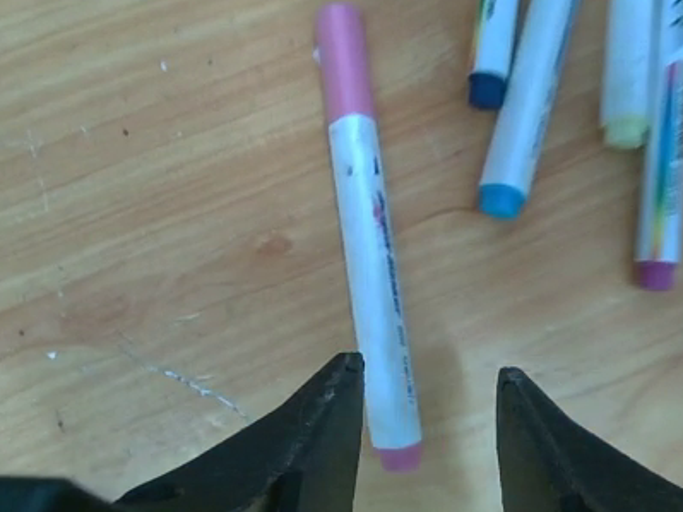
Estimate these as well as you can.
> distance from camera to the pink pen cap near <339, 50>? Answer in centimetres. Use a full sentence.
Measured from the camera, the pink pen cap near <339, 50> is 18.0 centimetres away.
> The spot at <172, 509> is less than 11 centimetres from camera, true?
Yes
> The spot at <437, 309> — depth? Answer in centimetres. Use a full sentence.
Relative to the camera, the spot at <437, 309> sits at a depth of 18.1 centimetres.
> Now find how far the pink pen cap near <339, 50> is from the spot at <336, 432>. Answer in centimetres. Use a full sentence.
The distance of the spot at <336, 432> from the pink pen cap near <339, 50> is about 10.8 centimetres.
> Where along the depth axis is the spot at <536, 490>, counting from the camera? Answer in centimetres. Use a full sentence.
The depth of the spot at <536, 490> is 8.5 centimetres.
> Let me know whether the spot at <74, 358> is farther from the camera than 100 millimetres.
Yes
